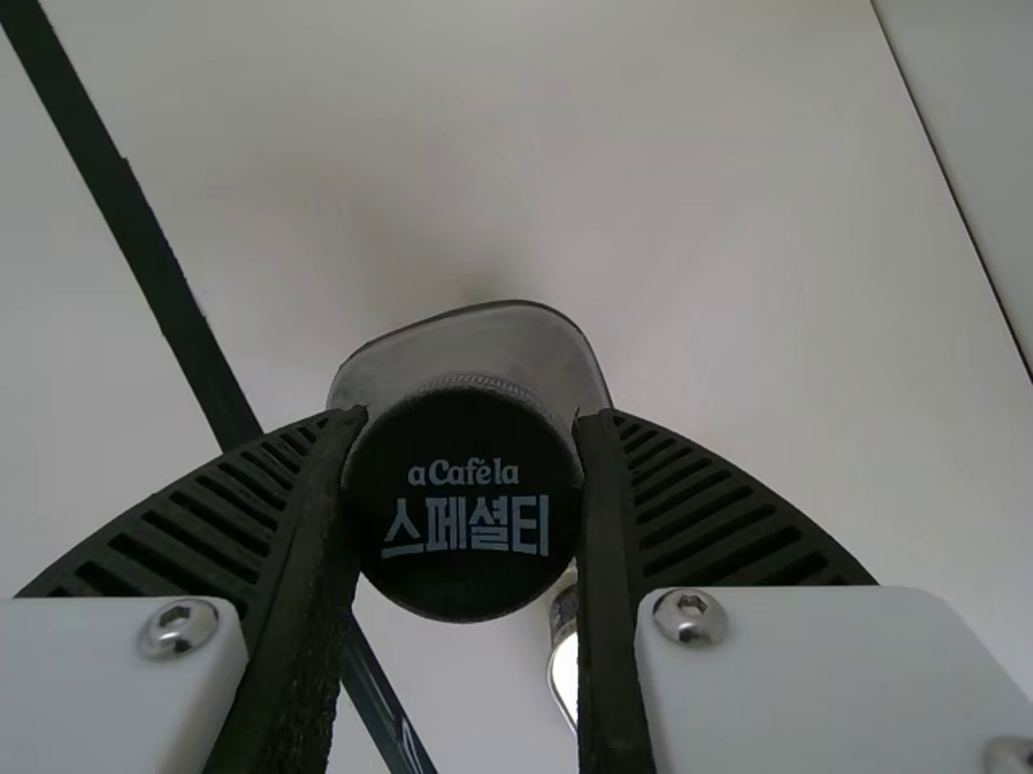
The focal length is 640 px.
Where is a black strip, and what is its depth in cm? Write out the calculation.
Location: (105, 173)
Opposite edges: (110, 228), (149, 208)
Apparent size = √((149 - 110)² + (228 - 208)²) = 44 px
Physical size ≈ 1.8 cm
Depth = focal length · physical size / apparent size = 640 · 1.8 / 44 = 26.2 cm
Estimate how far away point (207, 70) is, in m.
0.257
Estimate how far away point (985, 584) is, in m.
0.270
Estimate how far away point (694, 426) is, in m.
0.266
